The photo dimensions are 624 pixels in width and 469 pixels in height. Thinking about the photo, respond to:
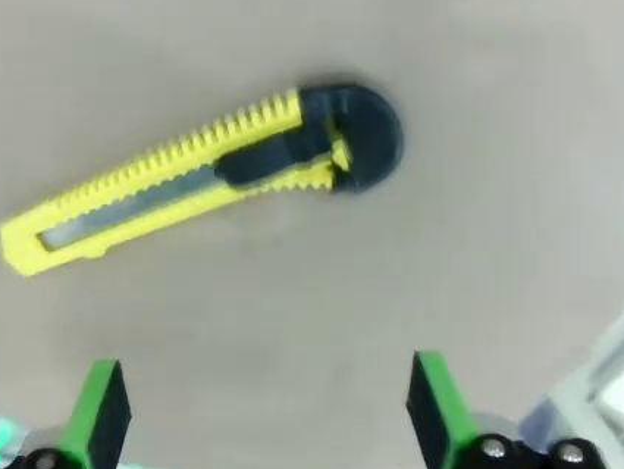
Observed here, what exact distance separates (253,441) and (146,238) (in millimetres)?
125

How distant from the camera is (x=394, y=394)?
0.243 m

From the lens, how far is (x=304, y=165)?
166 mm

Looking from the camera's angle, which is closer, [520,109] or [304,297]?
[520,109]

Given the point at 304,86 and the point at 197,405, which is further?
the point at 197,405

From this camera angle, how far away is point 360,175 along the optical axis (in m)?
0.172

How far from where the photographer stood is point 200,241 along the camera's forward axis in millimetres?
189

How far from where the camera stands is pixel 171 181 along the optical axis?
17.1cm

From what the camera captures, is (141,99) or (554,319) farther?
(554,319)

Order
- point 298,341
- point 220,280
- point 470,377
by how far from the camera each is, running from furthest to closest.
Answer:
1. point 470,377
2. point 298,341
3. point 220,280

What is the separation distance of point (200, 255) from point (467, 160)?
103mm

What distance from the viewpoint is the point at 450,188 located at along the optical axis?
18.8cm

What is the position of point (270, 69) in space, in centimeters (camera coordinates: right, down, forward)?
(-1.2, -5.1, 16.0)

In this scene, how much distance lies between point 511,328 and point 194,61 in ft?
0.578

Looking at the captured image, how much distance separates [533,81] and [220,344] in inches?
6.26

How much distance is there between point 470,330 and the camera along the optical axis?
22.6cm

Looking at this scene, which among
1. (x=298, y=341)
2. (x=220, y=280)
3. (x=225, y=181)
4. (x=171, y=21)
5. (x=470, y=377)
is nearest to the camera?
(x=171, y=21)

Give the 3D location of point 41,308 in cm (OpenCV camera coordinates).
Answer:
(-11.1, 3.1, 19.9)

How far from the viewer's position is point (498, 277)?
0.697 ft

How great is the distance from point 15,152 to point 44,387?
0.120m

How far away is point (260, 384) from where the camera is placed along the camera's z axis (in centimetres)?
23.1

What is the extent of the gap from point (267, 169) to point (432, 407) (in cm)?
8.7

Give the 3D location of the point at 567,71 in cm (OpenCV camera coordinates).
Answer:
(9.2, -5.7, 16.9)
